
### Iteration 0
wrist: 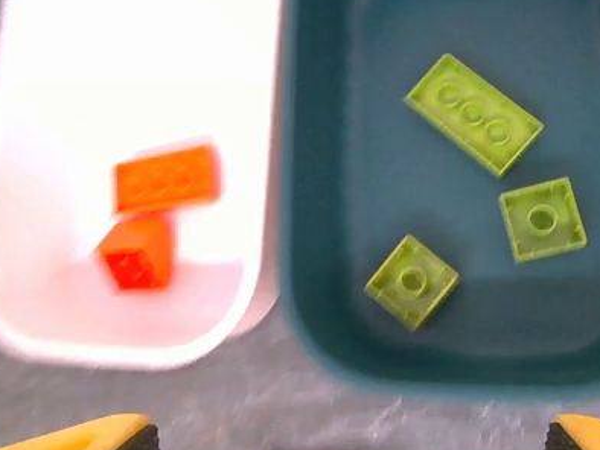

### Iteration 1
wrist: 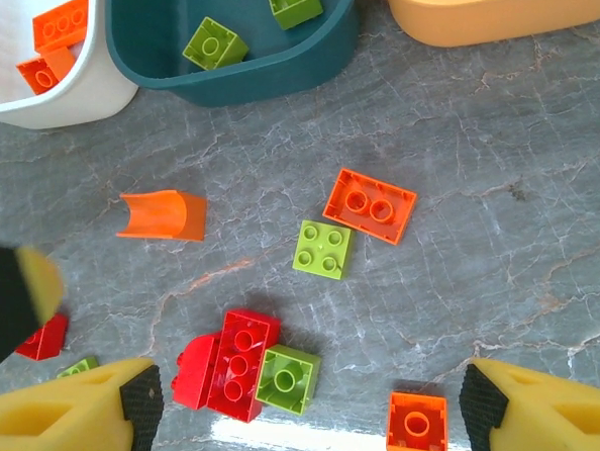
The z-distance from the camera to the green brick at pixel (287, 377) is two hundred forty-five millimetres.
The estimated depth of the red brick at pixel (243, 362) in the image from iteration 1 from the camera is two hundred fifty-two millimetres.
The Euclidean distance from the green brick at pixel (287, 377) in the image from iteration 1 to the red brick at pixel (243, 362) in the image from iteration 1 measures thirty millimetres.
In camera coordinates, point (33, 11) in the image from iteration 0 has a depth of three hundred forty-eight millimetres.
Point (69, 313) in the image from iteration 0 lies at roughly three hundred forty-one millimetres from the camera.
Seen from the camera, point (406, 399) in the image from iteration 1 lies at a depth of two hundred twenty-five millimetres.
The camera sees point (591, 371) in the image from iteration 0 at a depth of two hundred thirty-one millimetres.
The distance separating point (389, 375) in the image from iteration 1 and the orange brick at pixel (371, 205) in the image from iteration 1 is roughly one hundred five millimetres.
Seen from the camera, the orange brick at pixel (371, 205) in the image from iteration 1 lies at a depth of two hundred thirty-two millimetres.
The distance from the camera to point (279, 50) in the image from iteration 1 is two hundred eighty-three millimetres.
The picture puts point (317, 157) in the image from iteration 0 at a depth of three hundred one millimetres.
